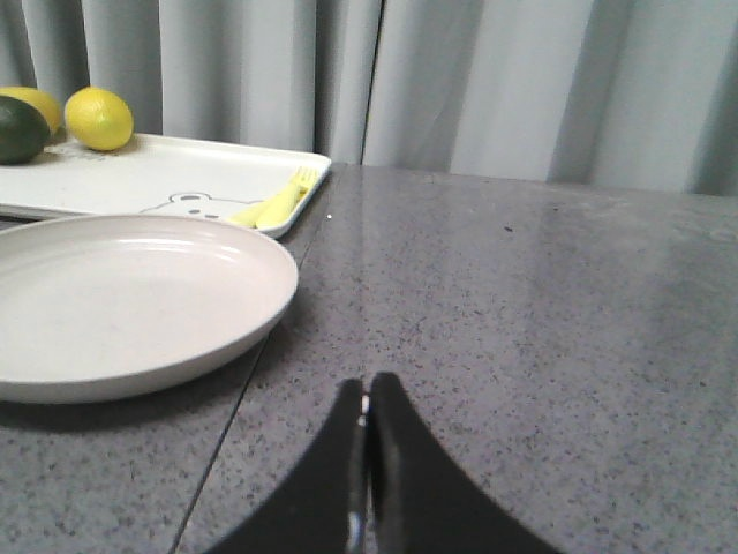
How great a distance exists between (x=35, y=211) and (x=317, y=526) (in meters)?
0.45

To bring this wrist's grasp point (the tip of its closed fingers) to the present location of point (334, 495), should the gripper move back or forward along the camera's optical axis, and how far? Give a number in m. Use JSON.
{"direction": "back", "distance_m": 0.044}

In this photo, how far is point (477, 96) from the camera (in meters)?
0.69

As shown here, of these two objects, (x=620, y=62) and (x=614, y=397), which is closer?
(x=614, y=397)

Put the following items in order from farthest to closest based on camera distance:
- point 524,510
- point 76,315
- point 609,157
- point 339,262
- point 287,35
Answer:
point 609,157 → point 287,35 → point 339,262 → point 76,315 → point 524,510

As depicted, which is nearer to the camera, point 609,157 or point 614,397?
point 614,397

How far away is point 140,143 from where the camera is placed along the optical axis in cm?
66.8

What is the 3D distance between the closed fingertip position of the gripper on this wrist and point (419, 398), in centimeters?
16.4

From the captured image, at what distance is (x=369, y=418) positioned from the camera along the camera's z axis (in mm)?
94

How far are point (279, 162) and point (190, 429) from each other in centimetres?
44.9

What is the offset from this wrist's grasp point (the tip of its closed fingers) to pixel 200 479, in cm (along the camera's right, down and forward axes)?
(-6.6, 5.1, 10.3)

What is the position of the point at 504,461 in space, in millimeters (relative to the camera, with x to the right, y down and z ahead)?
(59, 83, 241)

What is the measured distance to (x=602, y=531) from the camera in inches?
8.33

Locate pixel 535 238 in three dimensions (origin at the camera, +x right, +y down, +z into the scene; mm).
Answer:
(150, -22, 501)

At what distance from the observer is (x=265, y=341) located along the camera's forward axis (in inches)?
12.28

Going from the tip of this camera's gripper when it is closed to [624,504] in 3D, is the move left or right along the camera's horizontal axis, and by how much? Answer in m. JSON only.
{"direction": "right", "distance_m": 0.098}

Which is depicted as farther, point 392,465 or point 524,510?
point 524,510

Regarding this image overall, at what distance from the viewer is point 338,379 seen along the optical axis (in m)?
0.28

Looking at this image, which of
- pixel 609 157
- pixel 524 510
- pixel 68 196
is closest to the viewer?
pixel 524 510

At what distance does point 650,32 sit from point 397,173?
1.041 ft

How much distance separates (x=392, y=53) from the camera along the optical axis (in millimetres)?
647

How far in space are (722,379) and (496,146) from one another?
0.44 metres

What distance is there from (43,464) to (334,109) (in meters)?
0.54

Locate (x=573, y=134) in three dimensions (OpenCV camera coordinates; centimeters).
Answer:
(24.9, -15.5, 68.4)

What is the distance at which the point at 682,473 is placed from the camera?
0.24 meters

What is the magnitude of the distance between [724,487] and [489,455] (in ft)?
0.32

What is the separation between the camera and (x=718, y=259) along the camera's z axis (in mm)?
487
